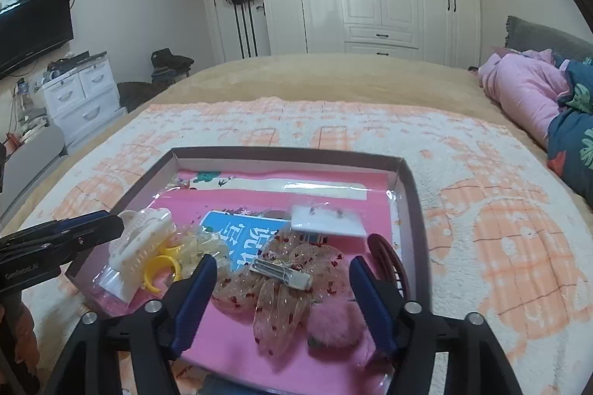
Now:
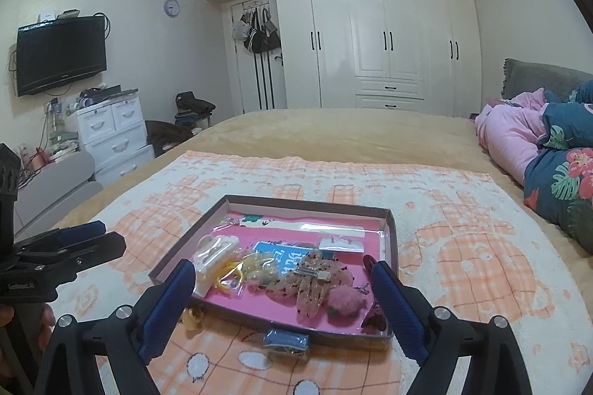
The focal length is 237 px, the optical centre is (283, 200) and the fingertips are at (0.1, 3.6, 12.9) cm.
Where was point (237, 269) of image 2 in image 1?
[172, 260]
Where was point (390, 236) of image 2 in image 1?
[407, 197]
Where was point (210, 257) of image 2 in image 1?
[130, 244]
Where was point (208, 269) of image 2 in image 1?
[124, 263]
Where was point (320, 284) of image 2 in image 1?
[292, 297]
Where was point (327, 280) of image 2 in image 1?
[306, 289]
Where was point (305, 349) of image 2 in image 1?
out of view
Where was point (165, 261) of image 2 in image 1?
[86, 251]
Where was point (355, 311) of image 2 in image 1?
[354, 342]
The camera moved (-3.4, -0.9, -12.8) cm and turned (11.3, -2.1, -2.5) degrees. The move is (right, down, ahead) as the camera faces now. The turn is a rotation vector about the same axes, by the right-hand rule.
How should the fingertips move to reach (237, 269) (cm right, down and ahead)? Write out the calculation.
Same point in image 1: (172, 260)
Lens distortion: too large to triangulate
Estimated depth ≈ 30.6 cm
Right of the camera ≈ -6.1 cm
Down from the camera ≈ 9.4 cm
Offset = (right, down, depth) - fingertips = (-6.1, 9.4, 30.6) - (0.1, 3.6, 12.9) = (-6.2, 5.8, 17.7) cm
Between the fingers? no
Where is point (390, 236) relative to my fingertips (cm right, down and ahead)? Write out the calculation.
Same point in image 1: (407, 197)
Lens distortion: noticeable, but triangulation still works here
Without the rotation = (407, 197) rotated by (-11.3, 2.1, 2.5) degrees = (420, 251)
Parallax in x = 420 - 390 = 30 px
Pixels from centre = 420 - 283 = 137 px
Depth = (focal length · move right - pixels from centre · move ahead) / parallax = (237 · (-3.4) - 137 · (-12.8)) / 30 = (-805.8 - (-1753.6)) / 30 = 947.8 / 30 = 31.6 cm
Right of the camera ≈ 15.6 cm
Down from the camera ≈ 5.3 cm
Offset = (right, down, depth) - fingertips = (15.6, 5.3, 31.6) - (0.1, 3.6, 12.9) = (15.5, 1.7, 18.7) cm
Between the fingers? no
